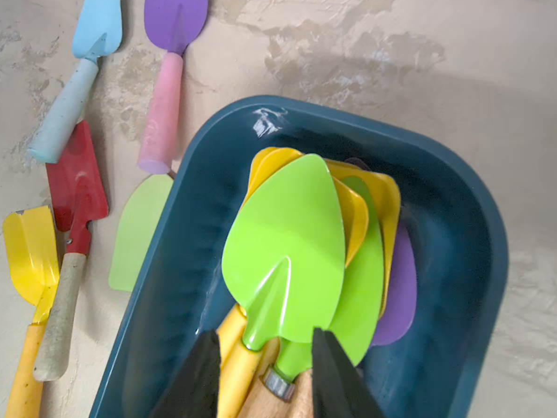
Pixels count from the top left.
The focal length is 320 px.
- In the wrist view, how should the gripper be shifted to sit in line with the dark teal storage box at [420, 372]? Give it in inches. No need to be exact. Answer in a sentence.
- The gripper is lined up with the dark teal storage box at [420, 372] once it moves 3 in to the right and 3 in down.
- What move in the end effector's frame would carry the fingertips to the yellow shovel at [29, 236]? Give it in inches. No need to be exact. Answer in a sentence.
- Move the gripper 9 in to the left, 4 in down and 7 in forward.
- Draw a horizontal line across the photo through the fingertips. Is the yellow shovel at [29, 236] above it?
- Yes.
